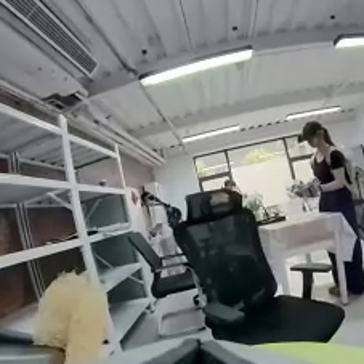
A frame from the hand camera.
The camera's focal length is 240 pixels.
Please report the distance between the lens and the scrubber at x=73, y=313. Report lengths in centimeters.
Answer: 13.6 centimeters
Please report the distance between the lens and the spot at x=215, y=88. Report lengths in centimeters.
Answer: 389.9 centimeters
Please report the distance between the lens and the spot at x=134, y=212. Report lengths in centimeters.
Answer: 288.0 centimeters
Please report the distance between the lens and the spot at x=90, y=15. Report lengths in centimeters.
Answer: 198.6 centimeters
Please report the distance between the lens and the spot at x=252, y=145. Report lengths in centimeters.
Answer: 523.6 centimeters
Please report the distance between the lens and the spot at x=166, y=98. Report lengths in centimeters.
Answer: 393.1 centimeters
